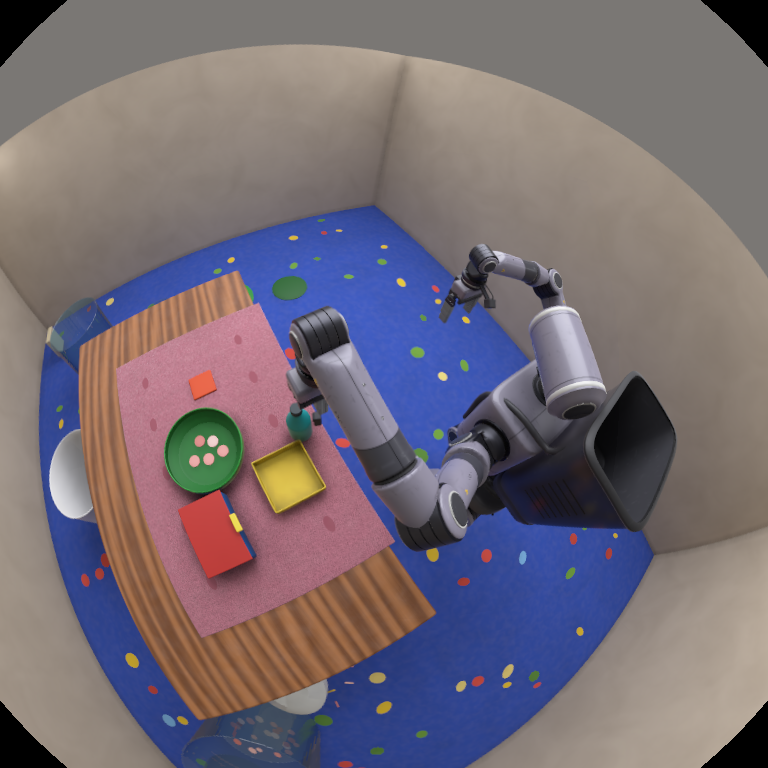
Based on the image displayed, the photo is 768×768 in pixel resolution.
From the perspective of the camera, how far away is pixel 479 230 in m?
2.101

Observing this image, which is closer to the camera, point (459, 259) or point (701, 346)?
point (701, 346)

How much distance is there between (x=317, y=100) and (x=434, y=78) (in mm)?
990

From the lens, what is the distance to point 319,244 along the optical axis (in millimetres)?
2519

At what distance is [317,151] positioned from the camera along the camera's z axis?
2123 millimetres

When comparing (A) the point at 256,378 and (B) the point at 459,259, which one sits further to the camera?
(B) the point at 459,259

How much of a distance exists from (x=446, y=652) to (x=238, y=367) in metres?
1.754

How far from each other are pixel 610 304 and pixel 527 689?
8.250 ft

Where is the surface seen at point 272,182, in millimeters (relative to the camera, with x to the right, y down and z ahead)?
(-1013, -1831, 2167)

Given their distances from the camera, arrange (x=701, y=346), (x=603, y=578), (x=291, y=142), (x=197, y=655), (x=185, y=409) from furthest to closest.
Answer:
(x=291, y=142) > (x=603, y=578) > (x=701, y=346) > (x=185, y=409) > (x=197, y=655)

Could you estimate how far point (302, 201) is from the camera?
2.529 metres

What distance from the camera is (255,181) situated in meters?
2.061

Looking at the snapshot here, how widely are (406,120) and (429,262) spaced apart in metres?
1.458

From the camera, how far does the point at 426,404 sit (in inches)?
74.55

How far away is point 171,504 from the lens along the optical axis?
0.676m

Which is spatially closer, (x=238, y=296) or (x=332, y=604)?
(x=332, y=604)

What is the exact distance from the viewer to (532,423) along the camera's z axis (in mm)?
622

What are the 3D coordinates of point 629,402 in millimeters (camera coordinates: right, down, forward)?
(664, 50, 620)

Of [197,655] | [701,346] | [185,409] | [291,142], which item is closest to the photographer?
[197,655]

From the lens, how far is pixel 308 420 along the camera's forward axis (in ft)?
2.577

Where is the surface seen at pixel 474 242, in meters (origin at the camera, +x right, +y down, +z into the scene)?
(0.745, -1.165, 2.205)

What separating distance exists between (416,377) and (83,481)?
7.335ft

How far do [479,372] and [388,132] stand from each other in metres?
2.527
